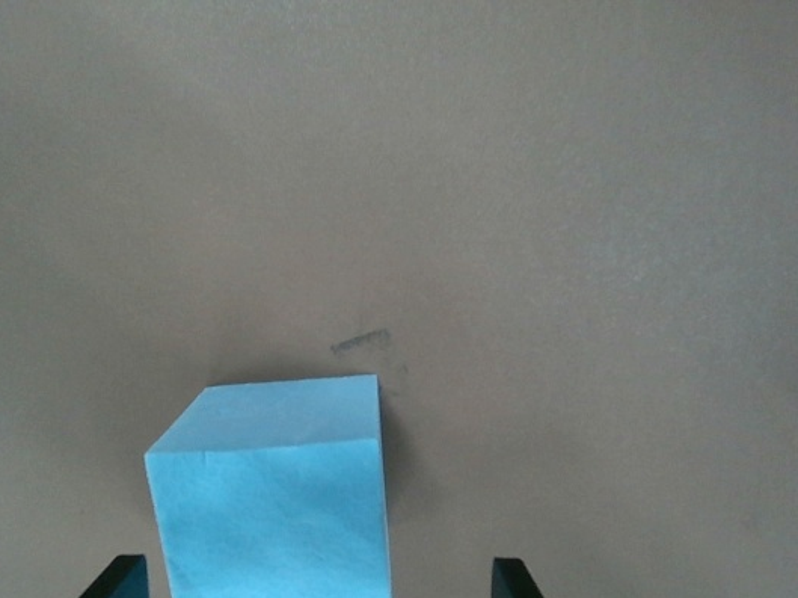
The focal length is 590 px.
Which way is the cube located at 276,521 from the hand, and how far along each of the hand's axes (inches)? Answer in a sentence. In the tool frame, the cube located at 276,521 is offset from the fingertips by 0.4 in to the left, 1.0 in up and 0.7 in back.
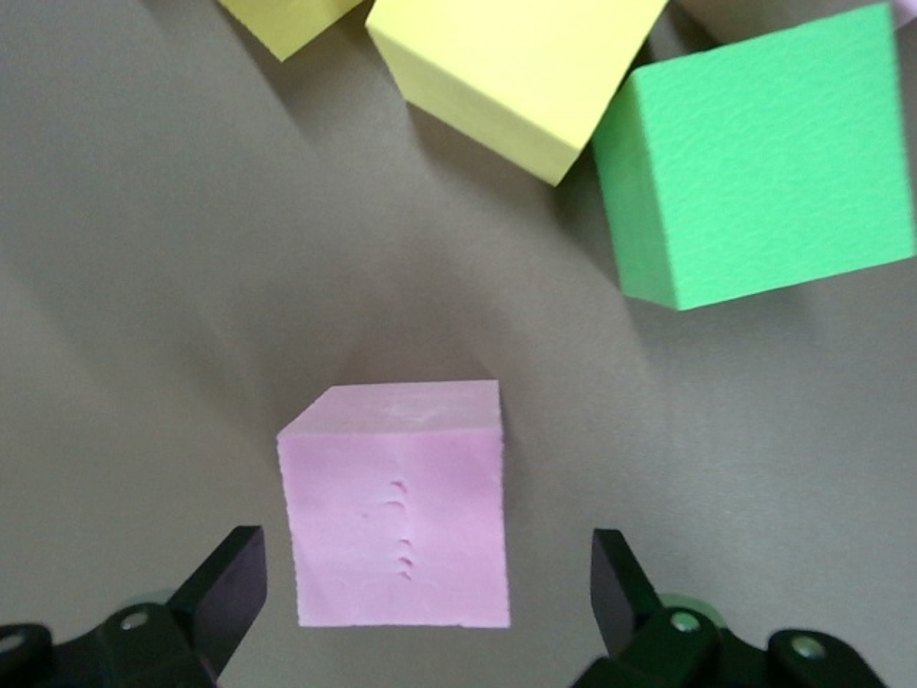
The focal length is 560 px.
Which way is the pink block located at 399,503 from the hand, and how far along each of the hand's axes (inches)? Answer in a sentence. In the tool frame, the pink block located at 399,503 is offset from the fingertips by 0.3 in to the left, 0.8 in up and 0.3 in back.
